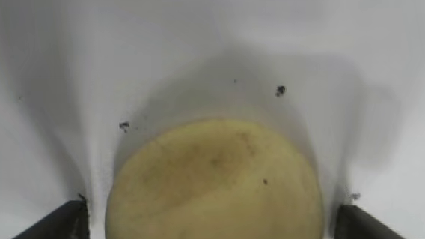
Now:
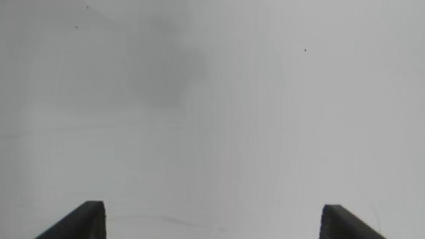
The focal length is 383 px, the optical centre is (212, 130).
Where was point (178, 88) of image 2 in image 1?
out of view
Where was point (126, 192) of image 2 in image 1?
out of view
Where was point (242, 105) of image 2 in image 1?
out of view
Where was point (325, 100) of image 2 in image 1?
out of view
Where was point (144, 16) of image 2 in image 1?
out of view
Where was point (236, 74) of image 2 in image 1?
out of view
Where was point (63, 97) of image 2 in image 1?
out of view
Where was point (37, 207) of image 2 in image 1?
out of view
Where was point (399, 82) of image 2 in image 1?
out of view
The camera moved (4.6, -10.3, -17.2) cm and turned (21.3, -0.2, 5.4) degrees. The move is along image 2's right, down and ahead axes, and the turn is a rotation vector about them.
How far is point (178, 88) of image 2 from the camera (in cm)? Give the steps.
Match in image 1: out of view, so can't triangulate
Depth: about 28.9 cm
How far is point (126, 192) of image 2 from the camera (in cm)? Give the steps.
Match in image 1: out of view, so can't triangulate
Depth: about 28.5 cm
